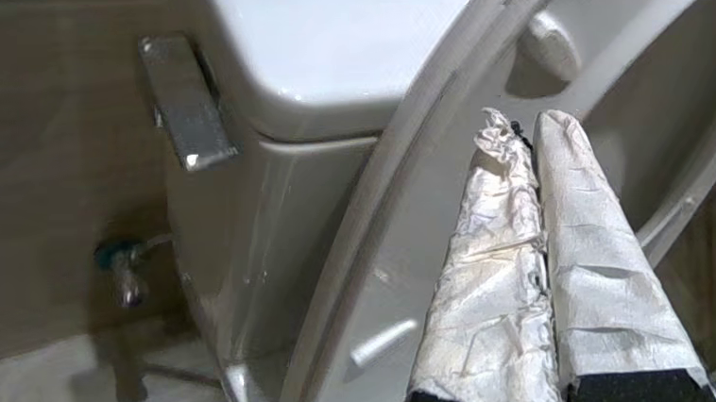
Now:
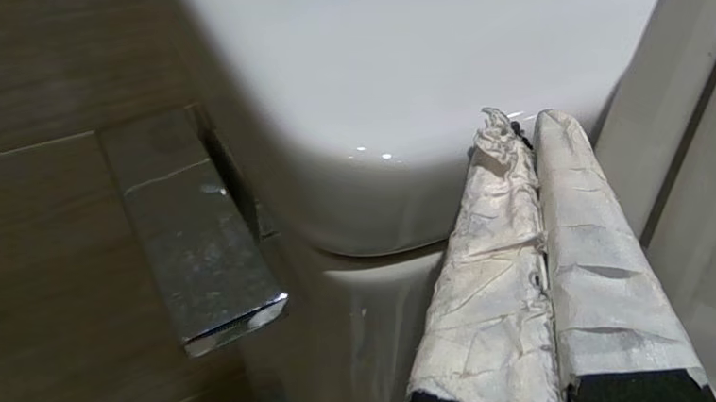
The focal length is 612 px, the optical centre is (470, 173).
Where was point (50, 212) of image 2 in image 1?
[28, 56]
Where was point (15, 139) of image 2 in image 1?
out of view
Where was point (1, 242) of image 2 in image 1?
out of view
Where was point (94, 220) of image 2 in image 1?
[60, 68]
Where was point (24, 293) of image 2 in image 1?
out of view
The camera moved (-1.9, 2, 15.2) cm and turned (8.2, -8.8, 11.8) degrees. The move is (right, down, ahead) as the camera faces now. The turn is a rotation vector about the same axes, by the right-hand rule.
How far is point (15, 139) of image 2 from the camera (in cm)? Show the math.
Match in image 1: out of view, so can't triangulate
Estimated depth: about 31.8 cm
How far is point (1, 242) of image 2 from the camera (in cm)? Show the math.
Match in image 1: out of view, so can't triangulate
Estimated depth: about 35.1 cm
